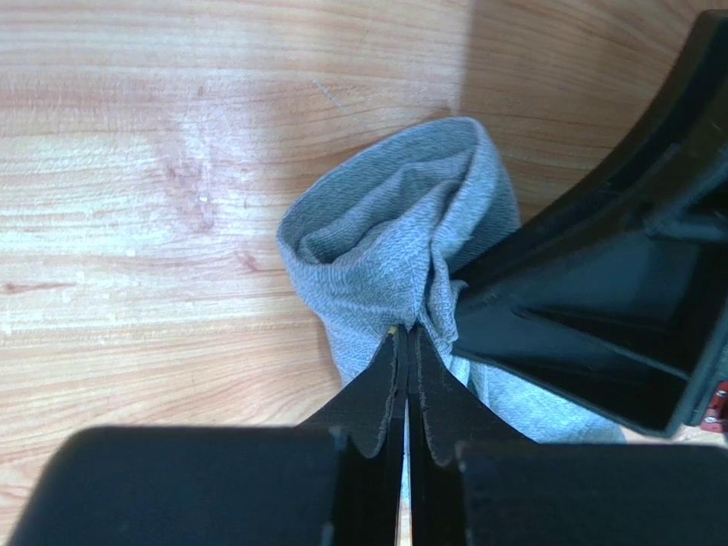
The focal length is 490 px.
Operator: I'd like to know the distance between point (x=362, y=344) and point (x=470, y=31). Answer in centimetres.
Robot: 10.5 cm or so.
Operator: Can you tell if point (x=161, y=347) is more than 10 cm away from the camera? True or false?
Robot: true
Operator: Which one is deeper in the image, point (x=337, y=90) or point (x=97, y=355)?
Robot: I'd go with point (x=97, y=355).
